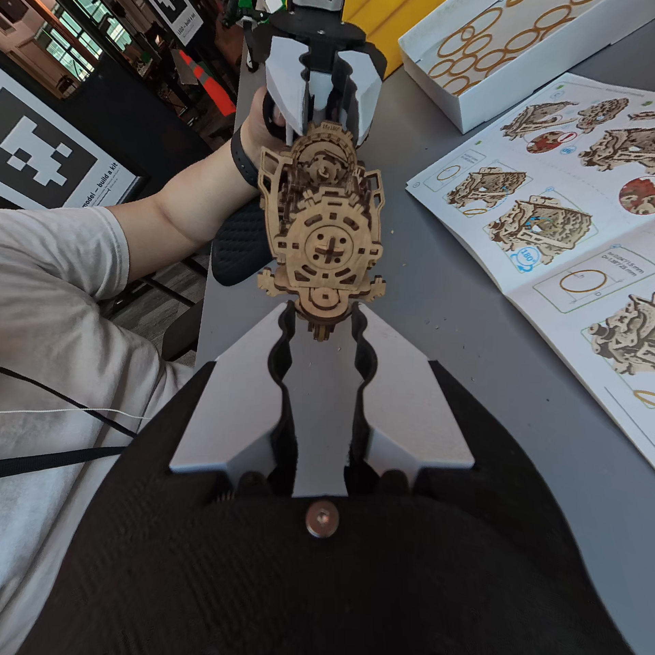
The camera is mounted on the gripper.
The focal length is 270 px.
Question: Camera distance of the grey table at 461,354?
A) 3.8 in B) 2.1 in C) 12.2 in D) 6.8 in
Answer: D)

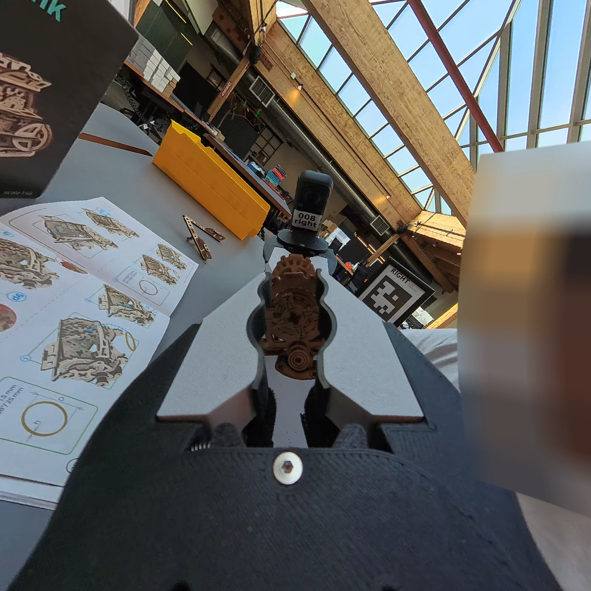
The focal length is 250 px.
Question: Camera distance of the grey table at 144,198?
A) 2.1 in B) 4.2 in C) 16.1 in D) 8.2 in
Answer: C)

